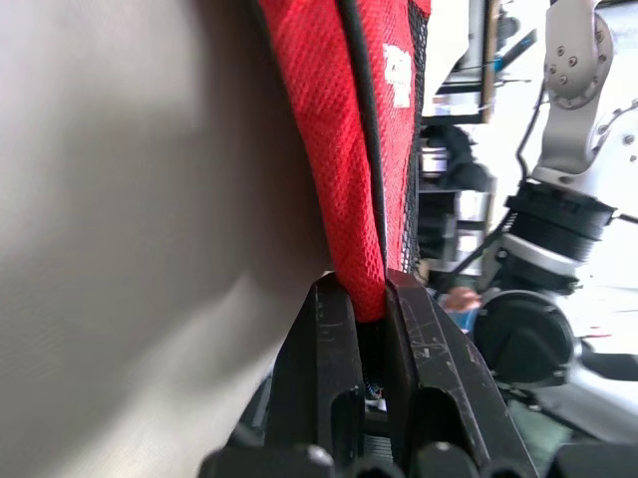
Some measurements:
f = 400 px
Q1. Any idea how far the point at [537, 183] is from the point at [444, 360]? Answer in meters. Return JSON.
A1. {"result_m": 0.229}

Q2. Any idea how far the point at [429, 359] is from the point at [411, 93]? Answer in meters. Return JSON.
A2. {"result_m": 0.070}

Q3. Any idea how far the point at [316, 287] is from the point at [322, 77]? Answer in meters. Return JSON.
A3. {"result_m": 0.039}

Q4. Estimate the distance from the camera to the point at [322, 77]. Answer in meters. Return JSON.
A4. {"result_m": 0.068}

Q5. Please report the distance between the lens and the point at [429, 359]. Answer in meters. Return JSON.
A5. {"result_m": 0.065}

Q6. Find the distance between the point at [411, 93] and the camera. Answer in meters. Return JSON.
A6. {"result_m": 0.103}

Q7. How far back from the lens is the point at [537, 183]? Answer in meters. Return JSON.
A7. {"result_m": 0.252}

